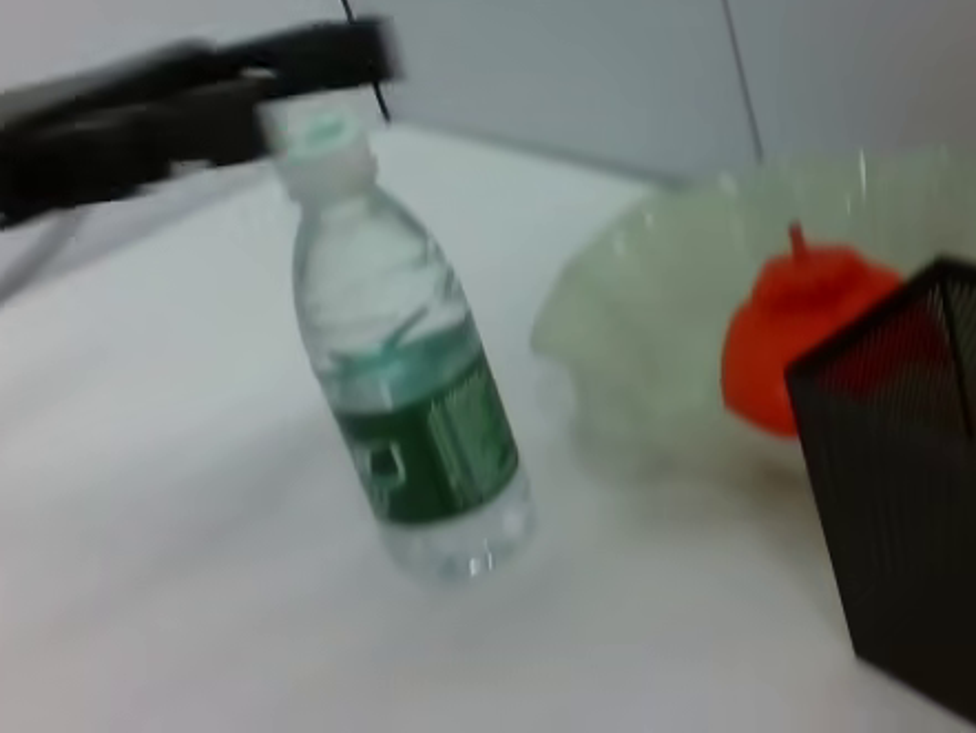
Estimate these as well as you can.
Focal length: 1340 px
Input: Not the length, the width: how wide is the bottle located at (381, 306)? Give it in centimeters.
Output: 5.8 cm
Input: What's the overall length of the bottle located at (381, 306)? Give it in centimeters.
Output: 18.2 cm
